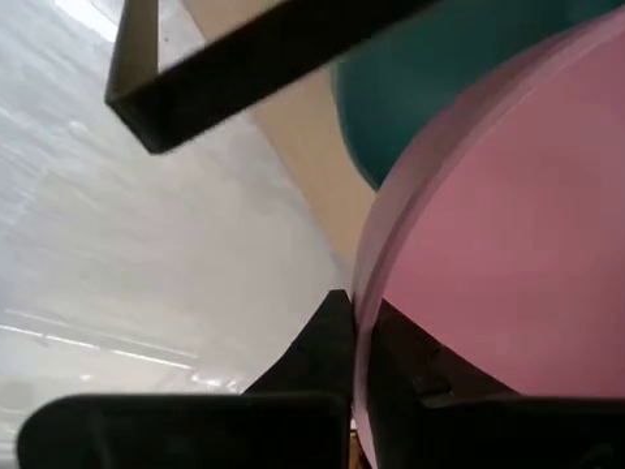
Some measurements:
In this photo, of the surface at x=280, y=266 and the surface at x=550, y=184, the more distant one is the surface at x=280, y=266.
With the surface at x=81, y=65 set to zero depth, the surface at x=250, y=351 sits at 23.7 cm.
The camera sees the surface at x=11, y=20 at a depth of 19.6 cm.
